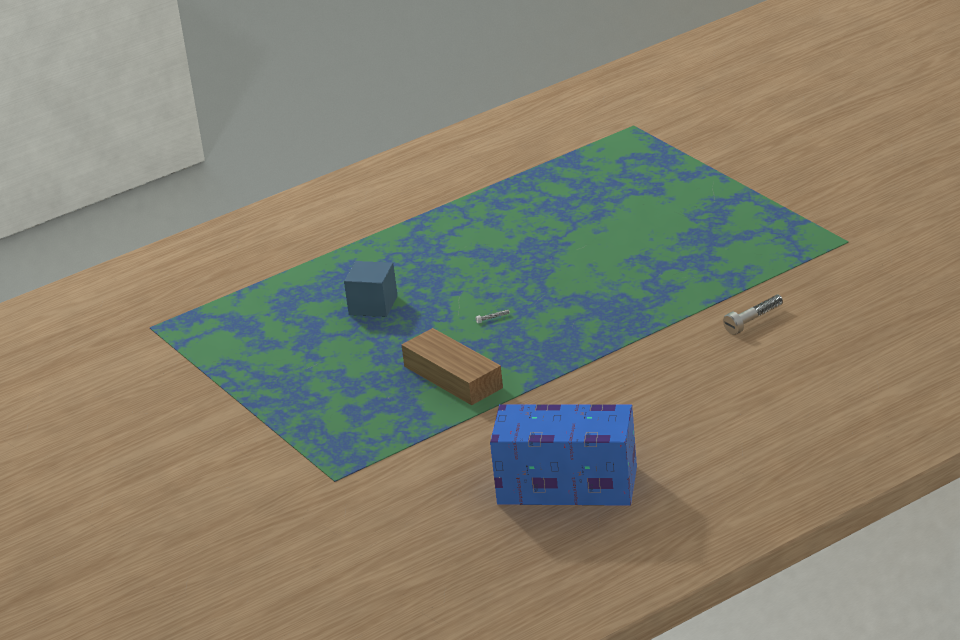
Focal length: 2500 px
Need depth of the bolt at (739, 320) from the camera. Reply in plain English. In this image, the depth of the bolt at (739, 320) is roughly 2.53 m.
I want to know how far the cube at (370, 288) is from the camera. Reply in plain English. From the viewpoint of this photo, the cube at (370, 288) is 2.62 m away.
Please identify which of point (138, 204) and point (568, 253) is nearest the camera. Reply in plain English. Out of point (138, 204) and point (568, 253), closest to the camera is point (568, 253).
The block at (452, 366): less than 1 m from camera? No.
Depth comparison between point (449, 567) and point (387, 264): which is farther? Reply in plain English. Between point (449, 567) and point (387, 264), the greater distance from the camera belongs to point (387, 264).
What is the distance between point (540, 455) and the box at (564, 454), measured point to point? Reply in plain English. The real-world distance between point (540, 455) and the box at (564, 454) is approximately 0.02 m.
